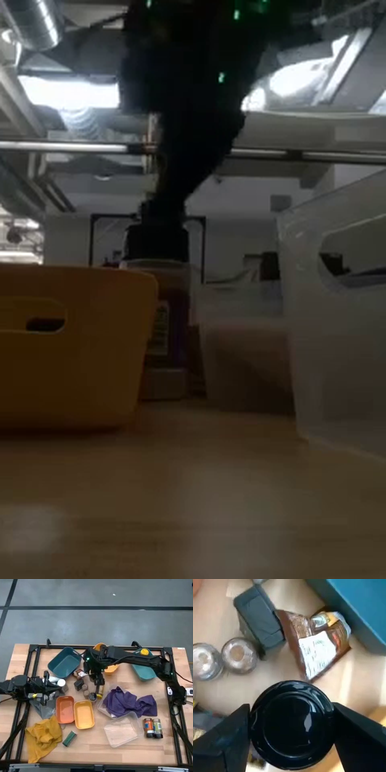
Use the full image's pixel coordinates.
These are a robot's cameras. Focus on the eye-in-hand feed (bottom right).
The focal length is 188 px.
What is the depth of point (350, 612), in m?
0.220
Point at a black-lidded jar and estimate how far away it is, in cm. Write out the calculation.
Pixel: (291, 722)
Opposite edges: (292, 680), (292, 770)
Size in the image = 770 - 680 = 90 px
Real size: about 4.5 cm
Distance from the camera = focal length * real size / size in the image = 188 * 4.5 / 90 = 9.4 cm
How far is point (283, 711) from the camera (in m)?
0.091
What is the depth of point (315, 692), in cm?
9.4
